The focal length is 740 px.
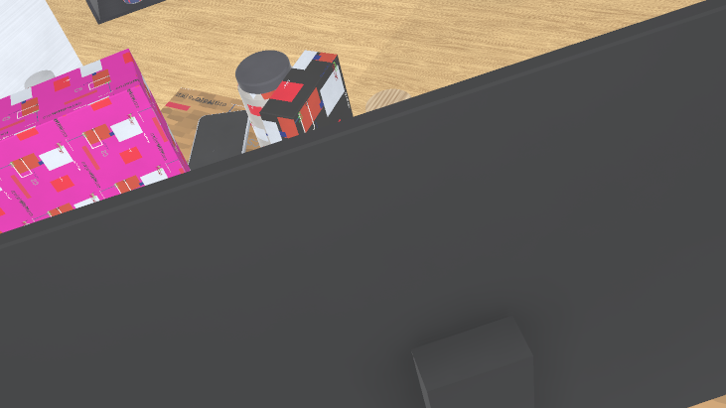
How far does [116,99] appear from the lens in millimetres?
564

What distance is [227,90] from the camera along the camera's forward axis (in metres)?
2.012

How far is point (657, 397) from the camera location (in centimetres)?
50.8

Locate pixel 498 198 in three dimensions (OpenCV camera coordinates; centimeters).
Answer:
(5.7, -0.3, 31.5)

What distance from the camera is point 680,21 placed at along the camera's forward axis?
27.3 centimetres

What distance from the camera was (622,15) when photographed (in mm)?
1914

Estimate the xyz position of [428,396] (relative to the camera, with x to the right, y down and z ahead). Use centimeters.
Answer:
(3.2, 9.5, 36.6)

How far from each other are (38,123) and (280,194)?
1.170ft

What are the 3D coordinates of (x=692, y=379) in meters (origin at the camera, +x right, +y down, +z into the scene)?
(0.220, 0.117, 0.502)

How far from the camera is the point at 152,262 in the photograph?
286 mm

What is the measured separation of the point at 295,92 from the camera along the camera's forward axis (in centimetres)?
69.5

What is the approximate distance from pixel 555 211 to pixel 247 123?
668 mm

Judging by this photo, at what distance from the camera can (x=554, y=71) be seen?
27.3 centimetres

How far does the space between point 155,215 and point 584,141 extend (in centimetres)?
17.4

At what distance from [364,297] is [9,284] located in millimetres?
150

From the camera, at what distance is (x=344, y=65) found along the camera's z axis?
1.992m
